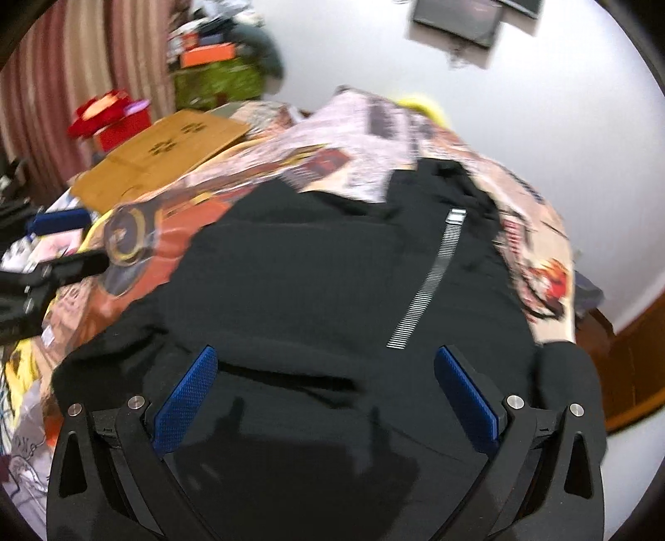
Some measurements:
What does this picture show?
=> A black cloth with a striped strip on it lies spread over a colorful printed fabric, with black gripper fingers with blue pads in the foreground.
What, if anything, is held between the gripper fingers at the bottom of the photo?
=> Nothing is held between the gripper's open fingers.
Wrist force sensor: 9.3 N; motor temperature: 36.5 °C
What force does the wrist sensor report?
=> 9.3 N
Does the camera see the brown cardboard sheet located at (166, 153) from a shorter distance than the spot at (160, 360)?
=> no
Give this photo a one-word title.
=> Laundry
